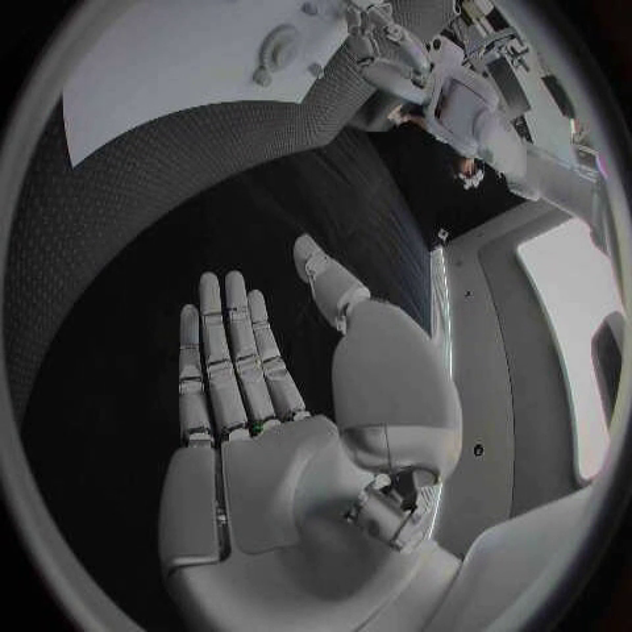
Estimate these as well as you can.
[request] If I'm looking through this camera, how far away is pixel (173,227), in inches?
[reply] 9.1 in
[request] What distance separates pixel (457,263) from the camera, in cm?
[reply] 208.8 cm
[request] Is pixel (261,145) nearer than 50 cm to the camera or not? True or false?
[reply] true
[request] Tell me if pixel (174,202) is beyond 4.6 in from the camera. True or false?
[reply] true
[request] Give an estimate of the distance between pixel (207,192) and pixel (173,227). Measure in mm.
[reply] 95 mm
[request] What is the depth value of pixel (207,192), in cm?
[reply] 28.2 cm
